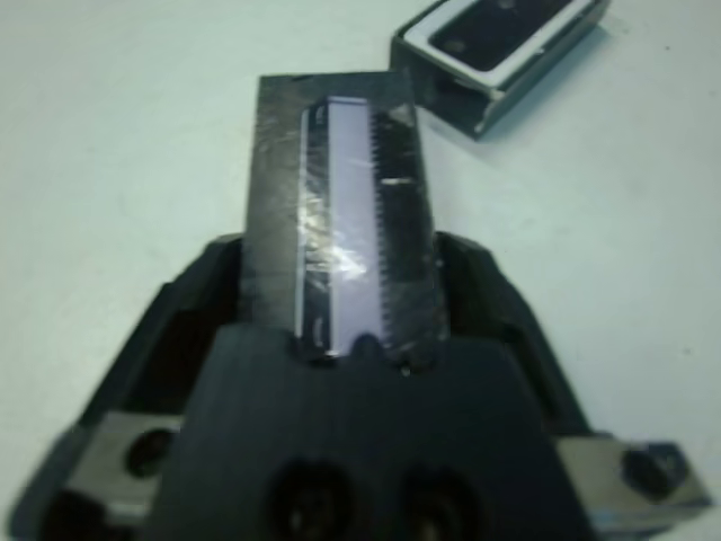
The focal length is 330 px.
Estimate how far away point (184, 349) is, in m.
0.071
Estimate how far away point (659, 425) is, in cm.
9.4
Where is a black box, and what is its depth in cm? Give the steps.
Location: (339, 256)
Edges: (247, 224), (431, 218)
Size in the image = √((431 - 247)² + (224 - 218)²) = 184 px
True size ≈ 5.1 cm
Distance from the camera = focal length · true size / size in the image = 330 · 5.1 / 184 = 9.1 cm
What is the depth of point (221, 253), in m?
0.090
